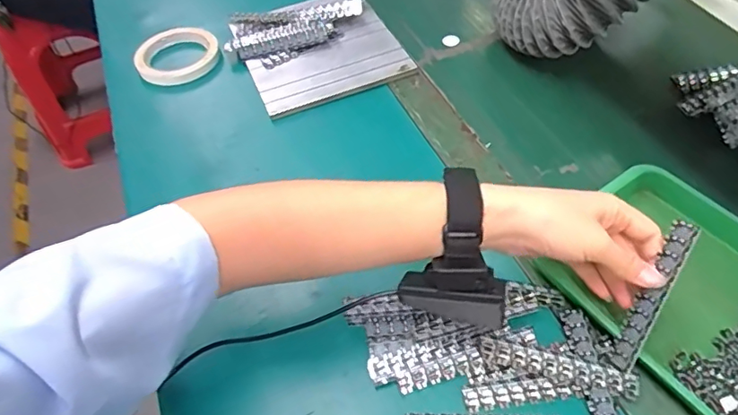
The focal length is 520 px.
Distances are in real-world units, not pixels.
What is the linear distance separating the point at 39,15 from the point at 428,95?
1078mm

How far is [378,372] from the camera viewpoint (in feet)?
1.256

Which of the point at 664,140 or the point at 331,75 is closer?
the point at 664,140

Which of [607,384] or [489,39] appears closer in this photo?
[607,384]

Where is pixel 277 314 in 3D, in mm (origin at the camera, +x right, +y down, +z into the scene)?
(-76, 89, 429)

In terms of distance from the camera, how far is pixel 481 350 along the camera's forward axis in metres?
0.383

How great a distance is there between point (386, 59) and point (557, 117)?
205 mm

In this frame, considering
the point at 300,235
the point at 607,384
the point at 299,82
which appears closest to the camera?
the point at 300,235

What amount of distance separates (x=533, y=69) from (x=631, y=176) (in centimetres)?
19.9

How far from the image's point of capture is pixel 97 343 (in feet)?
0.846

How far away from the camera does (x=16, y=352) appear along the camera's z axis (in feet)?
0.728

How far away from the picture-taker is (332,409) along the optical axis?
0.375 metres

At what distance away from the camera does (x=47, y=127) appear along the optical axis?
4.803ft

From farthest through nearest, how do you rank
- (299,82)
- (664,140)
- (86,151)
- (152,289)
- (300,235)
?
(86,151) → (299,82) → (664,140) → (300,235) → (152,289)

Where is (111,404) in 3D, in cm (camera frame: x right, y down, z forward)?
(-13.0, 10.0, 26.0)

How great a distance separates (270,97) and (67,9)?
2.864 ft

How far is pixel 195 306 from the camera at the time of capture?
1.029 ft

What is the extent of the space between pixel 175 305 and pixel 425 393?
189 millimetres

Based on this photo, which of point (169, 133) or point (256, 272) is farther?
point (169, 133)

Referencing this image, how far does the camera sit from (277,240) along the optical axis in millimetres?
325

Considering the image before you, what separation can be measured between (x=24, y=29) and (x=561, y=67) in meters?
1.291

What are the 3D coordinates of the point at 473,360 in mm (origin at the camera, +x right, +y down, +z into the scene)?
(77, 114, 384)

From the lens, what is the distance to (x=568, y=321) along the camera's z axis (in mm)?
391
